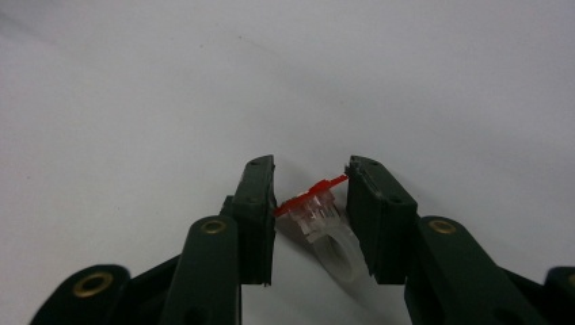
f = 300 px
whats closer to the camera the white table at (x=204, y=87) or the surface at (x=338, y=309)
Should be the surface at (x=338, y=309).
